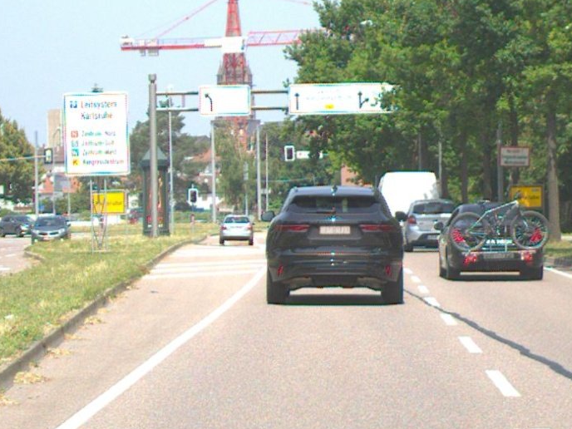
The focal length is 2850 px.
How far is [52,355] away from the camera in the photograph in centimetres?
2420

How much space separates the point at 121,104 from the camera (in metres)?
70.6

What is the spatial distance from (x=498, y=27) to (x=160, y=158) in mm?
11744

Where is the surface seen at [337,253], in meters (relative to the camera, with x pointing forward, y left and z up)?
(38.52, -0.70, -0.53)

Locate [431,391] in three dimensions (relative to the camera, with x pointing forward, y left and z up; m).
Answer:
(21.93, -1.12, -1.35)

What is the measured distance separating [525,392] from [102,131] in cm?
4922

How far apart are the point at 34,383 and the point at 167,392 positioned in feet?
3.64

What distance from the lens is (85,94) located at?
230ft

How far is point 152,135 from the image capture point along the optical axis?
7064 centimetres

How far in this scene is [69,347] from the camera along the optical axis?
2640cm

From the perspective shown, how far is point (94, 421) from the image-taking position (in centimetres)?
1899

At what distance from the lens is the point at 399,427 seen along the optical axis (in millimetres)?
18579

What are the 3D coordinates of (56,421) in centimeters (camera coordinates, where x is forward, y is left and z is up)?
(1891, 152, -136)

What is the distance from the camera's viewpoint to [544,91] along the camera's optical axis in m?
79.5

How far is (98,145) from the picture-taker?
2779 inches
